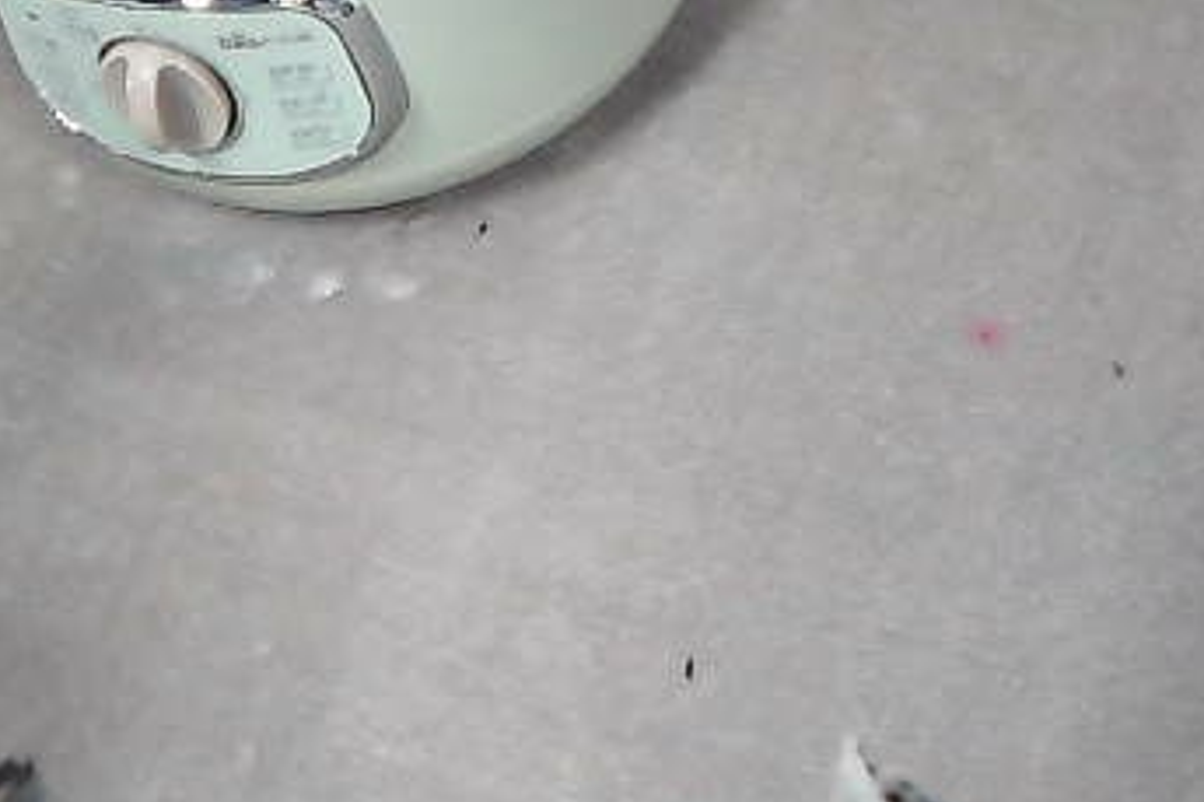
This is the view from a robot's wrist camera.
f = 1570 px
1. Any idea how wide the knob is?
38 millimetres.
2. Between the pot at [348, 43] and the knob at [162, 89], how far is it?
54 millimetres.
